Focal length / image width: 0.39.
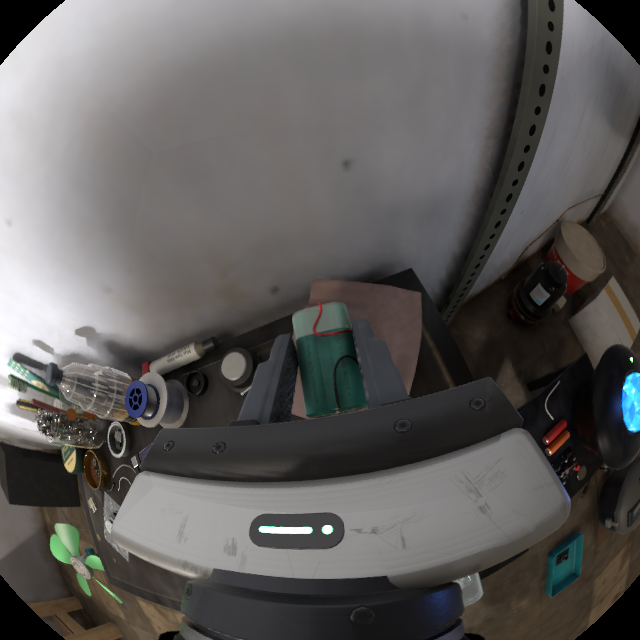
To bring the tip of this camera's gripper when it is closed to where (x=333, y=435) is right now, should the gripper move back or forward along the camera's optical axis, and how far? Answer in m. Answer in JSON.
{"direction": "back", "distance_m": 0.095}

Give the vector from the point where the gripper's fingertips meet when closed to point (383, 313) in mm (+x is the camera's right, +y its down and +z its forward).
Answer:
(54, -19, 62)

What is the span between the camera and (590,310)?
1.150ft

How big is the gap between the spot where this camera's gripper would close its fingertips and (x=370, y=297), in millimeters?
91

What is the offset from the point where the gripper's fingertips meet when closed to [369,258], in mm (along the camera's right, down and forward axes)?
(44, -71, 75)

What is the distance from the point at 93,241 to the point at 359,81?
18.3cm

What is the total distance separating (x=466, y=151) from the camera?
0.146 meters

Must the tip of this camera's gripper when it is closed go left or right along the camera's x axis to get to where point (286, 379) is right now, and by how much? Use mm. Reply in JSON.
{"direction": "left", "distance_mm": 19}

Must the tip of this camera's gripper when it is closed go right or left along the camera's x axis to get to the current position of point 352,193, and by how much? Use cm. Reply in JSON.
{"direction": "right", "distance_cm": 2.0}

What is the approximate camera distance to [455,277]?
1.192 ft

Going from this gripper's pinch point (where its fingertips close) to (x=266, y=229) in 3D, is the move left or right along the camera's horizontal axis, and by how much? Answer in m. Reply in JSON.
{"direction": "left", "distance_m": 0.040}

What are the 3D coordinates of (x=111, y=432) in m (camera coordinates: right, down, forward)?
(-0.261, 0.141, 0.207)

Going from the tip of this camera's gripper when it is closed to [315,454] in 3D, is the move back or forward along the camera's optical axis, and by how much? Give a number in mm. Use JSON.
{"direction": "back", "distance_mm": 99}

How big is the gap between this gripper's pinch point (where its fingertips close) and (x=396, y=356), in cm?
7.8

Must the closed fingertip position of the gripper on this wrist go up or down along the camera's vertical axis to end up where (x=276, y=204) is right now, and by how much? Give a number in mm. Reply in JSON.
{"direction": "up", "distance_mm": 87}

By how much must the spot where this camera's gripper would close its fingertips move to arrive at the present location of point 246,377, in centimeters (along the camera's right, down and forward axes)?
(-6.5, 3.6, 4.7)

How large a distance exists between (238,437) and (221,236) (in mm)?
133

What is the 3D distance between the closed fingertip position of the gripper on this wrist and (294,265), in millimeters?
80

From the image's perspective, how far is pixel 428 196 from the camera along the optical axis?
0.588 feet

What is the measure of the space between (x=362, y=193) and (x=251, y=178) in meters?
0.079
